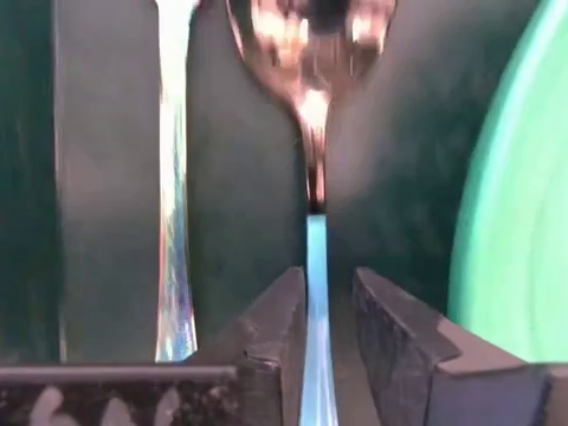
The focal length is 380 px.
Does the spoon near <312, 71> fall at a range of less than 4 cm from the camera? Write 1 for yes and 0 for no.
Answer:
0
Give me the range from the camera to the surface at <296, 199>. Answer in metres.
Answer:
0.105 m
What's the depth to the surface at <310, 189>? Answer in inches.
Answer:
4.0 in
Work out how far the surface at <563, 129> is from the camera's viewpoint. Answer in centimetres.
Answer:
9.9 cm
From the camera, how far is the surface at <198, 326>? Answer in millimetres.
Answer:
107 mm
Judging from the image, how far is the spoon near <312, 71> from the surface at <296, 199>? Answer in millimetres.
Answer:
33 mm
